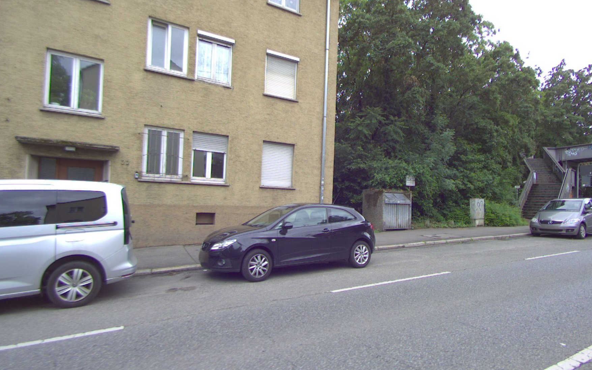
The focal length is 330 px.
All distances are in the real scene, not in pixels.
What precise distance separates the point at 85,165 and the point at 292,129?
605 centimetres

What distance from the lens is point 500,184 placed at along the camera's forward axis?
1874 centimetres

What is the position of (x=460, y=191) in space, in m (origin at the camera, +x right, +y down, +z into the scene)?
(9.01, 0.33, 17.93)

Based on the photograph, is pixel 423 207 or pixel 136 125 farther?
pixel 423 207

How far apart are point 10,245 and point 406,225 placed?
518 inches

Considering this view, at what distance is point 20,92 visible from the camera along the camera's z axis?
25.5ft

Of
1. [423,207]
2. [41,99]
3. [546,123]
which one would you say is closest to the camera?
[41,99]

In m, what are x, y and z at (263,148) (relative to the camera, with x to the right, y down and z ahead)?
(-1.04, -1.14, 10.81)

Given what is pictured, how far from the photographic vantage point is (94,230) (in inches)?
196

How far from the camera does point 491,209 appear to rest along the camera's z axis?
55.6 ft

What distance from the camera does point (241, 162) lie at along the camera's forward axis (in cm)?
1031

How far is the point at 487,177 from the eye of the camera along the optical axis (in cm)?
1714

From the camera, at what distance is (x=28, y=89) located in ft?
25.6

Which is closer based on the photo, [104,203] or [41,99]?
[104,203]

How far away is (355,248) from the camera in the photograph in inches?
291

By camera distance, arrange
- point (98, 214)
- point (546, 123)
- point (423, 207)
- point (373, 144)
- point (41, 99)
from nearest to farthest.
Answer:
point (98, 214), point (41, 99), point (423, 207), point (373, 144), point (546, 123)

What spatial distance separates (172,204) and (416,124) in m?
14.9

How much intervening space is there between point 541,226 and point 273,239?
12.8 meters

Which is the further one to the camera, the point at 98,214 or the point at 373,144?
the point at 373,144

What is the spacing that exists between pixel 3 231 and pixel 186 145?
5.40 metres

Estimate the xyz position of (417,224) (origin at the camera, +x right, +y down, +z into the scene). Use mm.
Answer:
(5543, 1703, 14944)

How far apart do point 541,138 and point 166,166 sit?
1550 inches

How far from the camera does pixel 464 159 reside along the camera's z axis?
765 inches
